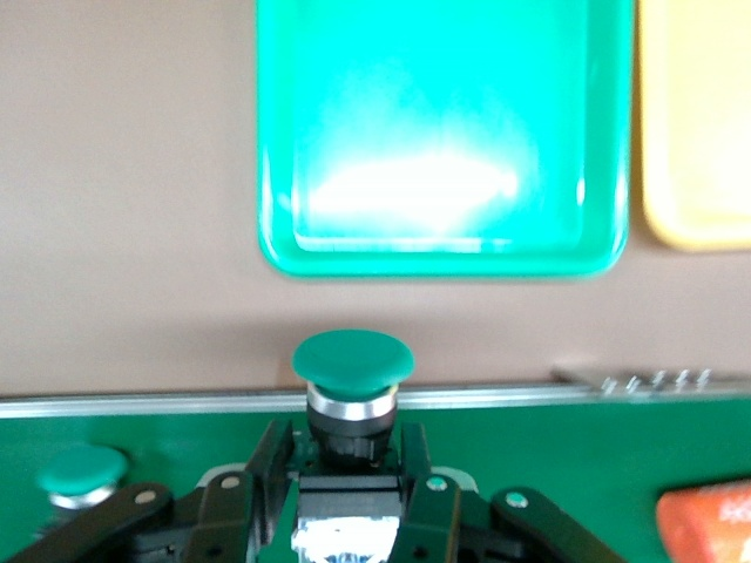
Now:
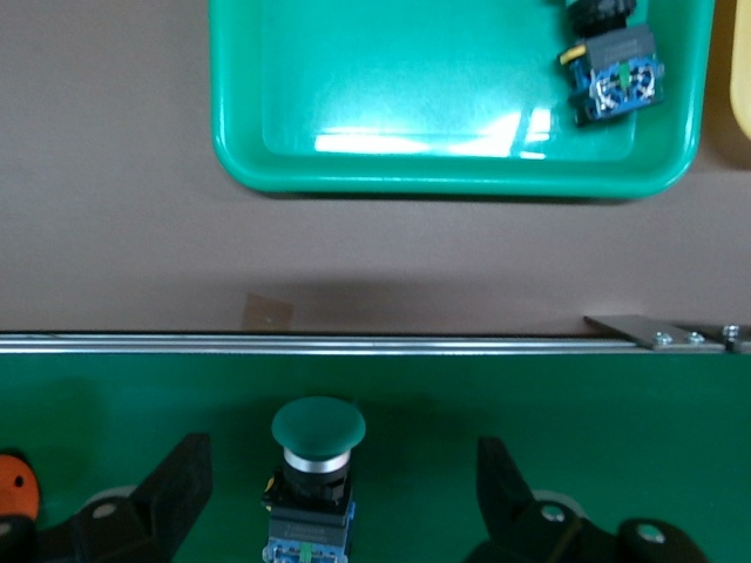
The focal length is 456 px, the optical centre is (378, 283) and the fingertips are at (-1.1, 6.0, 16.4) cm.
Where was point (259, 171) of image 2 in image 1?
[295, 265]
